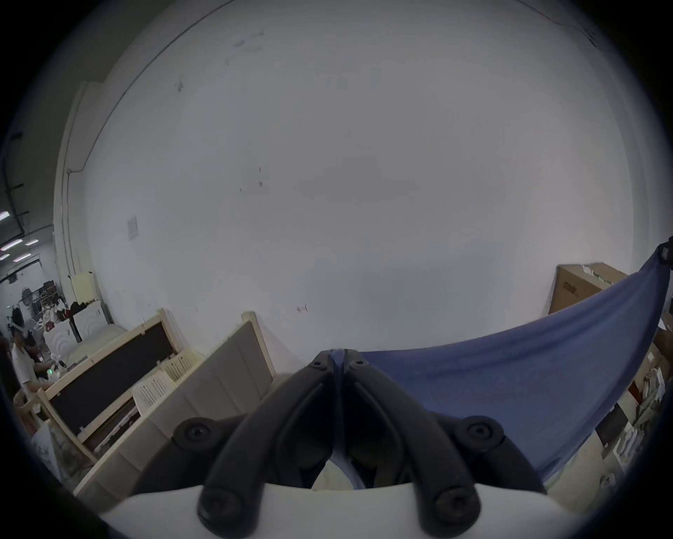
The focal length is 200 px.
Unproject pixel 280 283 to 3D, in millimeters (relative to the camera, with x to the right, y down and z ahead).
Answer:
(-238, 55, 831)

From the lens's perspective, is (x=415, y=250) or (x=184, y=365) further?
(x=184, y=365)

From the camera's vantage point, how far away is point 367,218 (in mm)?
687

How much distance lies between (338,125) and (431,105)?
35.8 centimetres

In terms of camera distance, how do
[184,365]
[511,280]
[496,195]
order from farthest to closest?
[184,365] → [511,280] → [496,195]

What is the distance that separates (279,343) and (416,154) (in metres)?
1.01

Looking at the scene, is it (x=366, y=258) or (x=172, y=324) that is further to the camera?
(x=172, y=324)

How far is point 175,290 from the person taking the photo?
1.00 m

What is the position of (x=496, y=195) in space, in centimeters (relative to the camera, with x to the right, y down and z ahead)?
(59.7, -28.0, 55.6)

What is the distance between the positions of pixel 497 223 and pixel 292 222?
31.50 inches

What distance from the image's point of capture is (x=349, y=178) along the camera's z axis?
2.152 feet

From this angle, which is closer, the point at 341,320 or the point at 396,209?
the point at 396,209

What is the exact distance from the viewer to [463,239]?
25.07 inches

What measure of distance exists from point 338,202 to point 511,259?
2.428 ft

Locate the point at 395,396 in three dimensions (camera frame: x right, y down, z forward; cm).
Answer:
(2.3, 4.9, 6.5)

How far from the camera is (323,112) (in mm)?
591

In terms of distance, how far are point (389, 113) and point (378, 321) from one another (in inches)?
31.69

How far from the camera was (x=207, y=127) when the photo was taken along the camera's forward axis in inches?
26.52

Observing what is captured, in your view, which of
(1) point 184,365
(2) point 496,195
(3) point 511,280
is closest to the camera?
(2) point 496,195

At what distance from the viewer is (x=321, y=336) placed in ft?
2.85

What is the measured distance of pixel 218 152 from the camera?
70.6cm

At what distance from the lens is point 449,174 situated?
0.58 meters

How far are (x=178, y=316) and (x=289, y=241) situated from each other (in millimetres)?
1039
